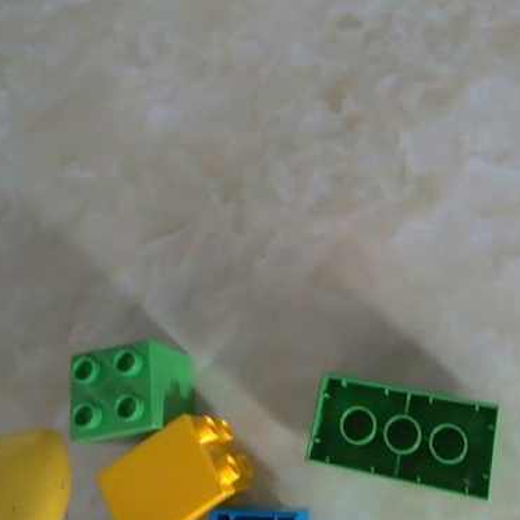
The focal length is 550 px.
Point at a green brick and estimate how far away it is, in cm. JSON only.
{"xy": [421, 438], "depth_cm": 19.3}
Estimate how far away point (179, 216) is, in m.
0.262
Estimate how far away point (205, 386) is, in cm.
23.1
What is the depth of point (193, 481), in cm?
18.7
